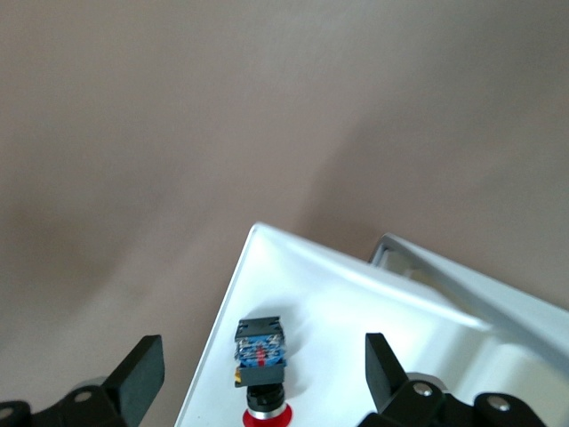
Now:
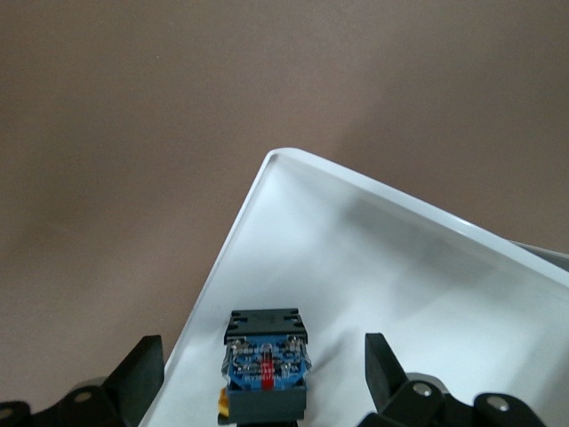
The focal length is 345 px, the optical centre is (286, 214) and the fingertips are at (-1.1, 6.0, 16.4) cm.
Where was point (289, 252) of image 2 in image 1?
[272, 283]
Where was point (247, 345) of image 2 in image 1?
[247, 342]
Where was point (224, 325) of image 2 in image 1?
[237, 327]
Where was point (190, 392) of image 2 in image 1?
[218, 369]
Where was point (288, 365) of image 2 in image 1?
[272, 352]
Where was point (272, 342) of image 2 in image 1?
[262, 339]
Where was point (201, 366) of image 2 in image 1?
[223, 353]
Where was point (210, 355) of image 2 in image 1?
[228, 346]
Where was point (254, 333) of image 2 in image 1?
[251, 335]
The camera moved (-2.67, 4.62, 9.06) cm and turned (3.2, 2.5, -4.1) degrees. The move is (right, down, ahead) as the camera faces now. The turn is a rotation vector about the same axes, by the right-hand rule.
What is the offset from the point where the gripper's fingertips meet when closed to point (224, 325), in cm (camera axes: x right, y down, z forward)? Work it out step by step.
In image 1: (237, 327)
Lens distortion: small
Without the rotation = (237, 327) rotated by (-3.2, -2.5, 4.1) degrees = (211, 345)
Disparity in y = 345 - 325 = 20 px
Pixels from centre = 345 - 214 = 131 px
Depth = (focal length * move down - pixels from centre * move ahead) / disparity = (345 * 4.62 - 131 * 9.06) / 20 = (1593.9 - 1186.86) / 20 = 407.04 / 20 = 20.4 cm
Right of the camera = (x - centre x) * depth / focal length = (224 - 286) * 20.4 / 345 = -3.7 cm
Down from the camera = (y - centre y) * depth / focal length = (325 - 214) * 20.4 / 345 = 6.6 cm
Offset = (right, down, depth) - fingertips = (-3.7, 6.6, 20.4) - (-1.1, 6.0, 16.4) = (-2.6, 0.6, 4.0) cm
Between the fingers? no
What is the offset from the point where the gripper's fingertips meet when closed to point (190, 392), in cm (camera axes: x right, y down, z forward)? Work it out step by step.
In image 1: (218, 369)
Lens distortion: small
Without the rotation = (218, 369) rotated by (-3.2, -2.5, 4.1) degrees = (188, 388)
Disparity in y = 388 - 392 = -4 px, too small to triangulate
Estimated depth ≈ 20.6 cm
Right of the camera = (x - centre x) * depth / focal length = (190 - 286) * 20.6 / 345 = -5.7 cm
Down from the camera = (y - centre y) * depth / focal length = (392 - 214) * 20.6 / 345 = 10.6 cm
Offset = (right, down, depth) - fingertips = (-5.7, 10.6, 20.6) - (-1.1, 6.0, 16.4) = (-4.6, 4.6, 4.2) cm
Between the fingers? no
